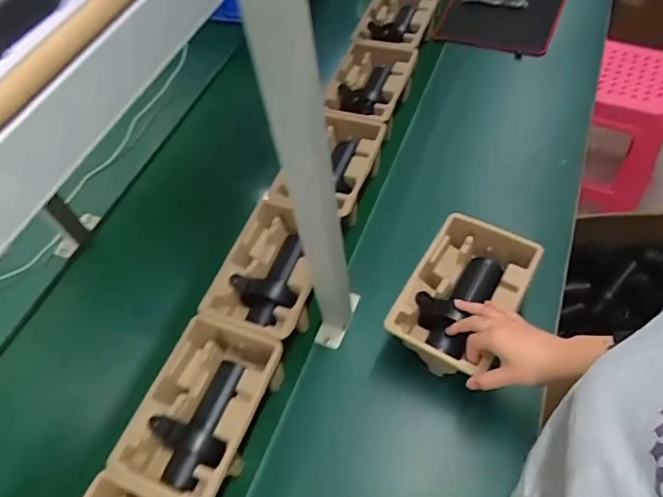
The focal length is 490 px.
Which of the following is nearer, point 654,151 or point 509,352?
point 509,352

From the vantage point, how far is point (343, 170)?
842mm

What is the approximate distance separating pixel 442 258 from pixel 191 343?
38.5 centimetres

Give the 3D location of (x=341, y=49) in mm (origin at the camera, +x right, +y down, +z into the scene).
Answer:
(43, -876, 2166)

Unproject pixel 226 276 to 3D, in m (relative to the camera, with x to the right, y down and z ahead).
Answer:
(-0.163, 0.044, 0.765)

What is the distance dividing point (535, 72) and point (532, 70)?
10mm

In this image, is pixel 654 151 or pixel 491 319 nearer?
pixel 491 319

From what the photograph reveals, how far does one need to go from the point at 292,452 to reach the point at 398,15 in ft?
2.956

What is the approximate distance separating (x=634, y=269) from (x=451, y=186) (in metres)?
0.504

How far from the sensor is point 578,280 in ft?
4.105

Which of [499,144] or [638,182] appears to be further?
[638,182]

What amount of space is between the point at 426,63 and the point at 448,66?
95 mm

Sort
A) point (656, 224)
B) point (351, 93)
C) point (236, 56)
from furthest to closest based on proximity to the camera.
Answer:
point (656, 224), point (351, 93), point (236, 56)

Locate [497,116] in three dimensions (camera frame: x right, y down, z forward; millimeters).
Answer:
(388, -308, 1148)

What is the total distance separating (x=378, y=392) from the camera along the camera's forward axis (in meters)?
0.806

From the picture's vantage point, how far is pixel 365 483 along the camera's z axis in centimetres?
81.2

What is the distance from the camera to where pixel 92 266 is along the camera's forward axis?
38.90 inches

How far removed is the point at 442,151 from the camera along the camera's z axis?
43.44 inches

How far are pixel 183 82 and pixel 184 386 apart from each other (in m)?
0.555

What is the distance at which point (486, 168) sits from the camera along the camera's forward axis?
1.240 m

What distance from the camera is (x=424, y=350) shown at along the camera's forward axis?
662 millimetres

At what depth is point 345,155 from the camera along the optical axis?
860 millimetres

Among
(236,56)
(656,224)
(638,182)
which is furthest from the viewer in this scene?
(638,182)
